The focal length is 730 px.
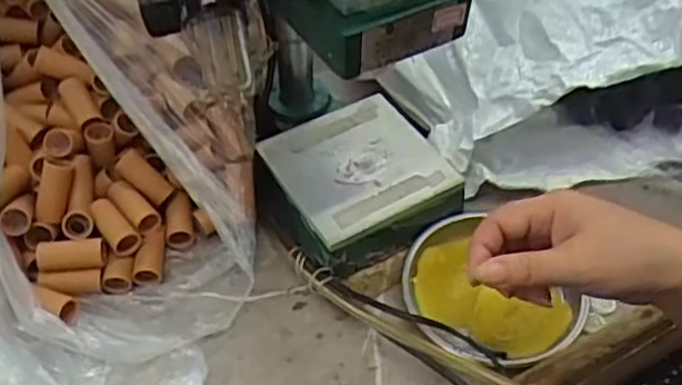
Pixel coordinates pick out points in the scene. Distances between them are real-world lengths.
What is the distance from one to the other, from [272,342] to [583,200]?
238 millimetres

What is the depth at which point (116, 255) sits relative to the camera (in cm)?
54.0

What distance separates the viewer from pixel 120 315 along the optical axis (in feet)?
1.72

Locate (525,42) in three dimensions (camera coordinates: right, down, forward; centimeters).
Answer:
(14.8, -11.9, 58.2)

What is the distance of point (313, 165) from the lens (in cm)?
56.2

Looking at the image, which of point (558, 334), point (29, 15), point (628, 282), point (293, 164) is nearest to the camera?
point (628, 282)

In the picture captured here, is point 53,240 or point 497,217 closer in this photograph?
point 497,217

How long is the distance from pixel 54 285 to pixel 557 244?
1.160ft

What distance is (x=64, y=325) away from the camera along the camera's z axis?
490 mm

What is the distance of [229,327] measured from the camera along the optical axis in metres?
0.52

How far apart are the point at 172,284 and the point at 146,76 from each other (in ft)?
0.56

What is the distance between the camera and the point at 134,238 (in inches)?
21.03

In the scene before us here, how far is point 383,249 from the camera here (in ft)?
1.82

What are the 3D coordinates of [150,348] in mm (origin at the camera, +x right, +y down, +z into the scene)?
(-132, 108, 506)

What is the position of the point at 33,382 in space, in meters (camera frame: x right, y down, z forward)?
(-0.193, 0.119, 0.458)

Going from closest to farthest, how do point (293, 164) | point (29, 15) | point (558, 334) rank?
point (558, 334)
point (293, 164)
point (29, 15)

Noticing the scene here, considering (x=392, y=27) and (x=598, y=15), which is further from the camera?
(x=598, y=15)

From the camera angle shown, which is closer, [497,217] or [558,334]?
[497,217]

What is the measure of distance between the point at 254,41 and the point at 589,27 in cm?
25.8

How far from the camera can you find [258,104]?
641mm

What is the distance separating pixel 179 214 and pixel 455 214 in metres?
0.22

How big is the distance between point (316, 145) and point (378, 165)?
5.4 centimetres

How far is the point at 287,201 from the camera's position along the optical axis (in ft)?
1.86
